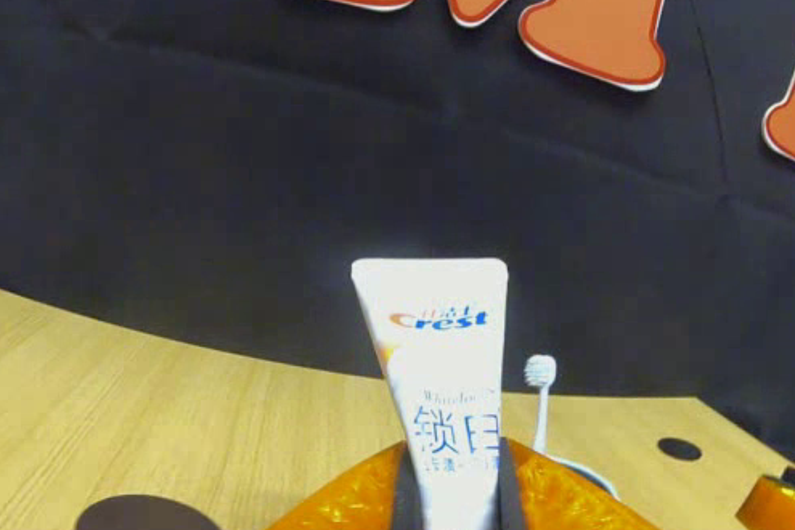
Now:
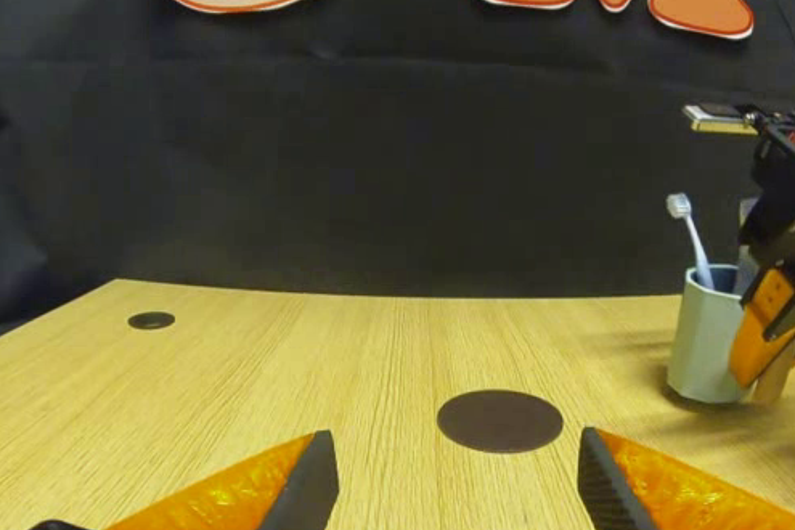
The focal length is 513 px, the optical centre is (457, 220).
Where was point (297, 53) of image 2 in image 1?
[73, 29]
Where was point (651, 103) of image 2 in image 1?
[490, 158]
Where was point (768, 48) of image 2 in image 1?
[677, 111]
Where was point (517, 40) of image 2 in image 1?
[329, 49]
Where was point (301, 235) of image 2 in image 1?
[43, 246]
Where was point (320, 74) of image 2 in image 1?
[86, 59]
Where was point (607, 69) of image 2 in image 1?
[440, 104]
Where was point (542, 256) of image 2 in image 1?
[304, 326]
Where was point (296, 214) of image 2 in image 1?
[40, 221]
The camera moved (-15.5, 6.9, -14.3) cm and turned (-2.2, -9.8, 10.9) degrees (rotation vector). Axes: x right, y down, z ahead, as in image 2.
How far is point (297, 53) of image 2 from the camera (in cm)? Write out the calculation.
Match in image 1: (73, 29)
Lens distortion: too large to triangulate
Depth ≈ 56.4 cm
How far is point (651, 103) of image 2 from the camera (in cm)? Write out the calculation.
Match in image 1: (490, 158)
Lens distortion: too large to triangulate
Depth ≈ 61.0 cm
